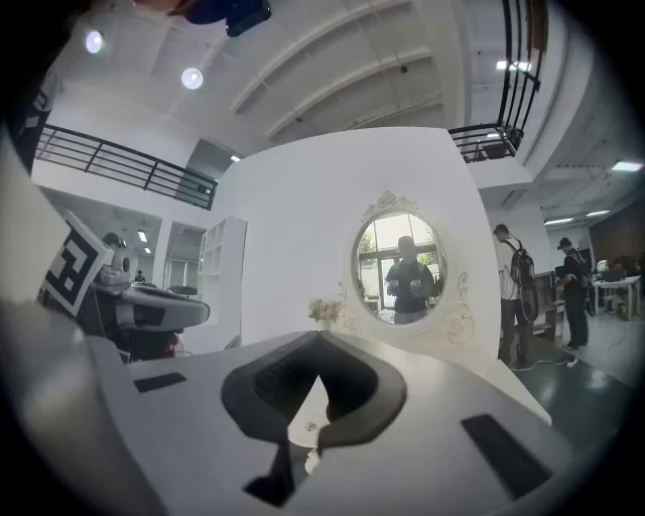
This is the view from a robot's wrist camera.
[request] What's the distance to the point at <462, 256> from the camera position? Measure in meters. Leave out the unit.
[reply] 0.504
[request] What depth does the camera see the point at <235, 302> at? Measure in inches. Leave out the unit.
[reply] 55.6
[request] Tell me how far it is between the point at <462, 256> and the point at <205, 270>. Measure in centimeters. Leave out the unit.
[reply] 241.3
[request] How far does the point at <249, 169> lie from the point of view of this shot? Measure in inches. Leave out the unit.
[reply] 78.2
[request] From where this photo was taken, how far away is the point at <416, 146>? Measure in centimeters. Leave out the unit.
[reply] 69.4
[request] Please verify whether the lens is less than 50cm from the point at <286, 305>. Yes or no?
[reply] No
